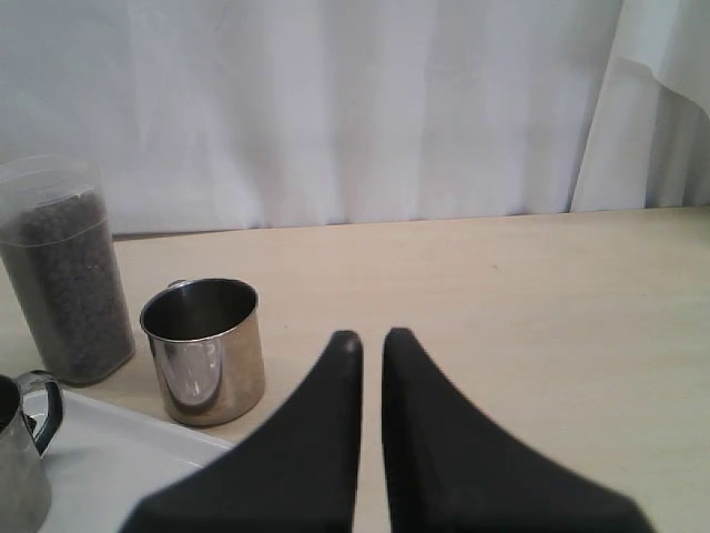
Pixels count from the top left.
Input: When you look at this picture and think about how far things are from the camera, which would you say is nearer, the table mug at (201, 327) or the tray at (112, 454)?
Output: The tray
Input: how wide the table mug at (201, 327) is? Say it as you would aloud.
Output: Seventy-five millimetres
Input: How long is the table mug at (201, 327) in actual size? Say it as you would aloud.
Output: One hundred ten millimetres
